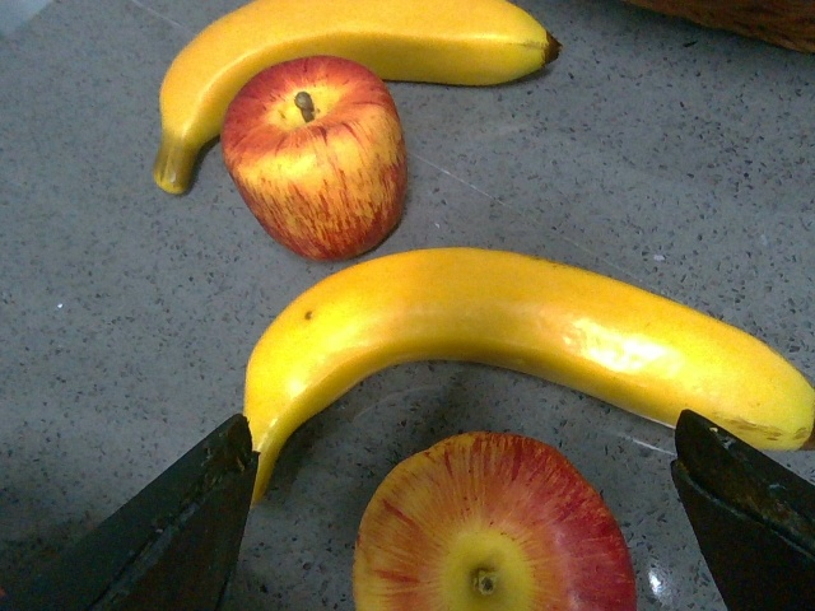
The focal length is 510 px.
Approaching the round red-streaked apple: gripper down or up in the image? down
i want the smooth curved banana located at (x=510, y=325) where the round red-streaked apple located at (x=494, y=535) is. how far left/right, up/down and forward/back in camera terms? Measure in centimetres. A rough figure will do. 1 to the left, 5 down and 5 back
